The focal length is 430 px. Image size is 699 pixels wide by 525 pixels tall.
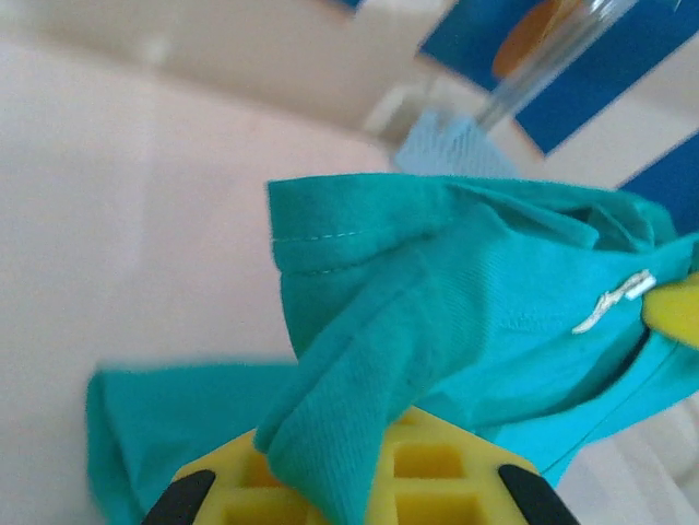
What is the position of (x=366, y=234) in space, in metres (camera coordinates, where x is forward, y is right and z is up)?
(0.082, 0.003, 0.005)

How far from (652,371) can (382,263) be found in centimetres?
16.4

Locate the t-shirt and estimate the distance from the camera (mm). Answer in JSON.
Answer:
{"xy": [471, 295], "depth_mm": 81}

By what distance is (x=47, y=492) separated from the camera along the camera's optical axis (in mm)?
173

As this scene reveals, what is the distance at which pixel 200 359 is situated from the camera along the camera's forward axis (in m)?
0.250

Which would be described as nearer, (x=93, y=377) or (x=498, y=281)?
(x=498, y=281)

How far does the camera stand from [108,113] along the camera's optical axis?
0.319 meters

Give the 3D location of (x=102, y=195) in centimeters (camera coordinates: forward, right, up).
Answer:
(27.4, -15.9, 4.3)

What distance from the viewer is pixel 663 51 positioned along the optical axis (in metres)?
0.623

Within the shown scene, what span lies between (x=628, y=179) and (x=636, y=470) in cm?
41.4

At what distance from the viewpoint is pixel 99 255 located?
0.249m

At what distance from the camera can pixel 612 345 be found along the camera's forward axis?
16.1 cm

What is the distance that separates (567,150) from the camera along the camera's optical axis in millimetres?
710

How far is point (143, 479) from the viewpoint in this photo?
0.629 feet

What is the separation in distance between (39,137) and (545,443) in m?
0.324

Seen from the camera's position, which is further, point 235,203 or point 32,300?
point 235,203

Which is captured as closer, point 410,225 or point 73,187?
point 410,225

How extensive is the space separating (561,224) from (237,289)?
9.22 inches
